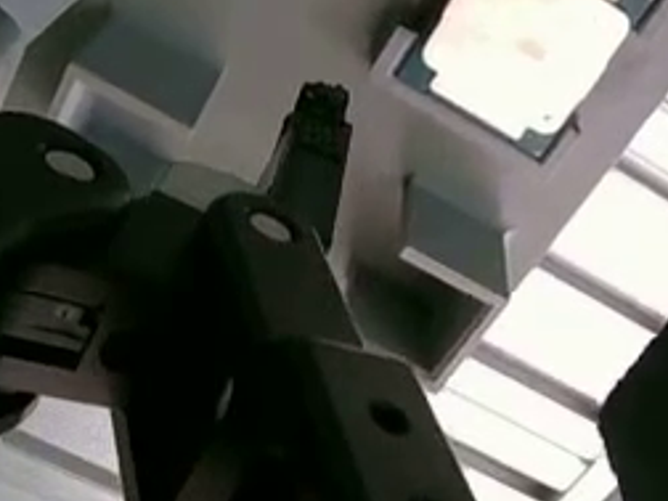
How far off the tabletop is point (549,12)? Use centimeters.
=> It's 1.8 cm up.
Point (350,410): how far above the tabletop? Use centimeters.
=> Its height is 21.6 cm.
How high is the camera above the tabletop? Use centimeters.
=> It's 28.2 cm up.
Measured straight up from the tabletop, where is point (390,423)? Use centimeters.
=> Its height is 21.4 cm.
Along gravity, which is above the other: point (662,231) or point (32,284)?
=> It's point (32,284).
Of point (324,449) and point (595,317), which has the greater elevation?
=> Point (324,449) is higher.
